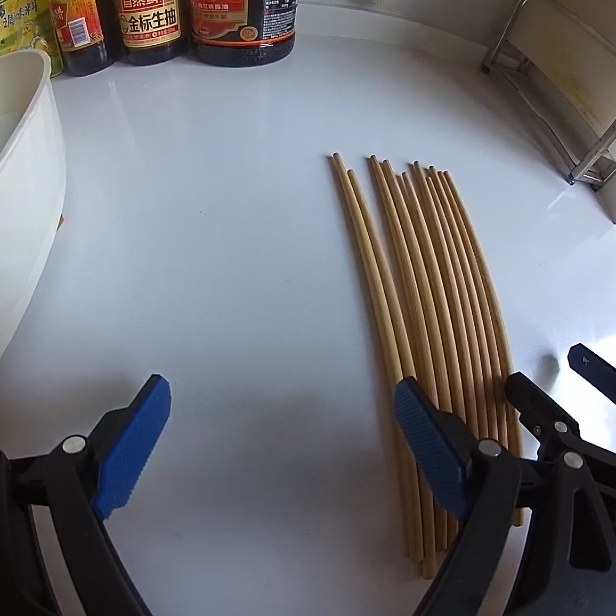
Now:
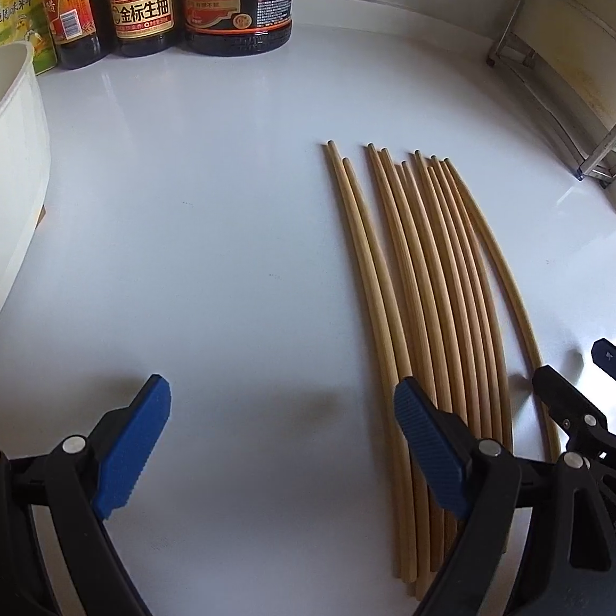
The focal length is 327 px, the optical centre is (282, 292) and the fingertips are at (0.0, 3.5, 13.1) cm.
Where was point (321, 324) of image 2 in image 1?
[324, 326]
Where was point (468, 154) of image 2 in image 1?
[464, 163]
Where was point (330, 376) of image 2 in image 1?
[331, 376]
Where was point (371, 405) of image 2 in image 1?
[377, 401]
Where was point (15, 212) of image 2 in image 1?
[38, 220]
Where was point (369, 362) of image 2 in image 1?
[373, 362]
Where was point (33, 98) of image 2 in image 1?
[52, 107]
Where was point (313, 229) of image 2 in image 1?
[319, 236]
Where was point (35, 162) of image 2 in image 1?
[55, 170]
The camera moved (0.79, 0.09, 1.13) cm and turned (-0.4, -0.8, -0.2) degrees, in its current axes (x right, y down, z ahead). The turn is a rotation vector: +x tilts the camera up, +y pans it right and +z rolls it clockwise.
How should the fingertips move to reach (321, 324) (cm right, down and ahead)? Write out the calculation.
In image 1: (324, 326)
Lens distortion: small
Corrected for the turn = (324, 326) rotated by (0.4, 0.8, 0.2) degrees = (329, 324)
Shift in x = 329 − 321 = 8 px, too small to triangulate
Estimated depth ≈ 14.1 cm
Right of the camera = (x − centre x) × depth ÷ focal length = (321 − 282) × 14.1 ÷ 327 = 1.7 cm
Down from the camera = (y − centre y) × depth ÷ focal length = (324 − 292) × 14.1 ÷ 327 = 1.4 cm
Offset = (right, down, depth) − fingertips = (1.7, 1.4, 14.1) − (0.0, 3.5, 13.1) = (1.7, -2.1, 1.0) cm
Would closing now pinch that exact spot? no
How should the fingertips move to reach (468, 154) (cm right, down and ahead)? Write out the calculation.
In image 1: (464, 163)
Lens distortion: too large to triangulate
Estimated depth ≈ 20.0 cm
Right of the camera ≈ 13.8 cm
Down from the camera ≈ -10.3 cm
Offset = (right, down, depth) − fingertips = (13.8, -10.3, 20.0) − (0.0, 3.5, 13.1) = (13.8, -13.8, 6.9) cm
Would closing now pinch that exact spot? no
